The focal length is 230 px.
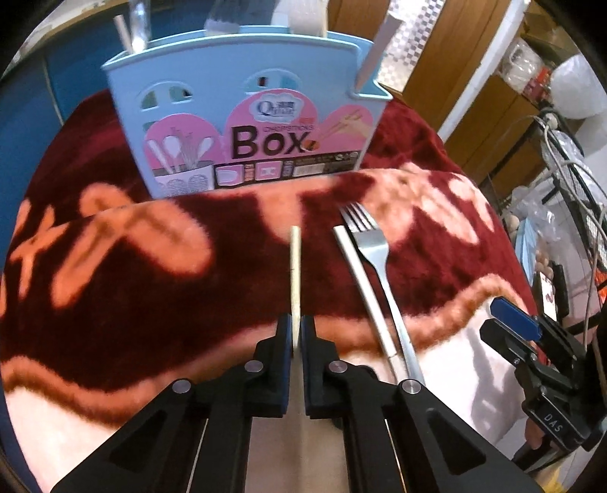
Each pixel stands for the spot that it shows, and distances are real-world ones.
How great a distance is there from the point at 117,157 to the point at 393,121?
12.62 inches

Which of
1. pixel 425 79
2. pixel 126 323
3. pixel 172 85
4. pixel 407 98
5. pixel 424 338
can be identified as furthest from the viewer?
pixel 407 98

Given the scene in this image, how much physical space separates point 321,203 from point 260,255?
61 mm

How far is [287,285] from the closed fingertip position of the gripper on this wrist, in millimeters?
21

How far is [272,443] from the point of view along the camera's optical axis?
9.5 cm

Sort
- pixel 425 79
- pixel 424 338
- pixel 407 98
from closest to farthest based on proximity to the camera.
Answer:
pixel 424 338 < pixel 425 79 < pixel 407 98

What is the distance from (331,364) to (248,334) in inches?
2.22

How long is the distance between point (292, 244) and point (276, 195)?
43 mm

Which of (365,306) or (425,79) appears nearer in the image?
(365,306)

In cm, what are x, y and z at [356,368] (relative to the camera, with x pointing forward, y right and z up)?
(7.6, 2.1, -3.9)

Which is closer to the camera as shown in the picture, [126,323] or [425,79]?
[126,323]

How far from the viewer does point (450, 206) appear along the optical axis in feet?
0.644

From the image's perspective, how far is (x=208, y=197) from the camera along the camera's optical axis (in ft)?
0.503

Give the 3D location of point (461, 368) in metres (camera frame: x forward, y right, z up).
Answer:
(0.127, 0.120, -0.080)

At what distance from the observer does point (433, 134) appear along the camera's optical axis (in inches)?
10.19

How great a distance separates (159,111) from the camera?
0.307 feet

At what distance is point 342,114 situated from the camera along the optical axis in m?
0.135

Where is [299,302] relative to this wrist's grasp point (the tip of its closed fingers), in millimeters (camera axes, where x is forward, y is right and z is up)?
(0, 1, 11)

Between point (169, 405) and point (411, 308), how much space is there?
0.477 ft

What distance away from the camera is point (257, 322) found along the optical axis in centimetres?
12.3

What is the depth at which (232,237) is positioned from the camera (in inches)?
5.58

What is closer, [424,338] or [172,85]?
[172,85]

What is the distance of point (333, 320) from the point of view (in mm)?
131

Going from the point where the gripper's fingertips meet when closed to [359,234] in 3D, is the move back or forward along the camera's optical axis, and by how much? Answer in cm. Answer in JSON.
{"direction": "forward", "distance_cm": 2.2}

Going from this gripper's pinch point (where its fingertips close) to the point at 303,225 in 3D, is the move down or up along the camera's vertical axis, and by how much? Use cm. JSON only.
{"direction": "up", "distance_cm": 5.7}

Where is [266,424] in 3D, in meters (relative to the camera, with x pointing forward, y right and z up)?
(0.100, -0.016, -0.087)

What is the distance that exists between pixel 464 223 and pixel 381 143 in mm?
131
